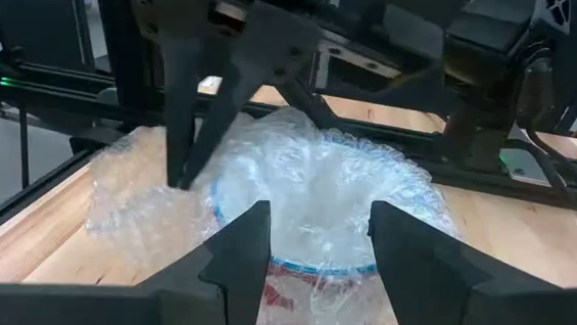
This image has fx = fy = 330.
[request] Which of the spot at (464, 110) and the spot at (373, 113) is the camera farther from?
[reply] the spot at (373, 113)
[request] Which of the spot at (536, 85) and the spot at (467, 151) is the camera farther from?
[reply] the spot at (467, 151)
[request] Which of the spot at (485, 30) and the spot at (182, 72) is the camera farther from?
[reply] the spot at (485, 30)
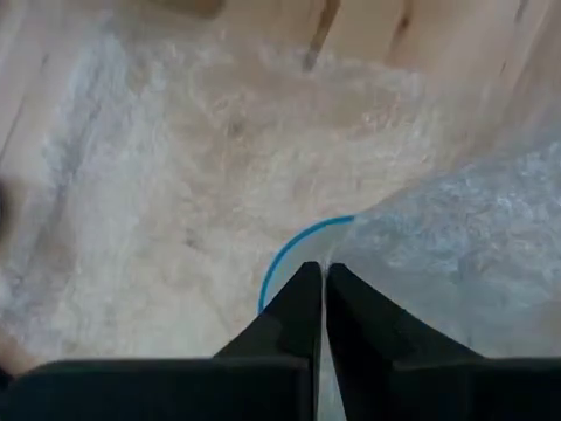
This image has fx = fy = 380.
[request] Which of the spot at (528, 170) and the spot at (191, 401) is the camera farther from?
[reply] the spot at (528, 170)
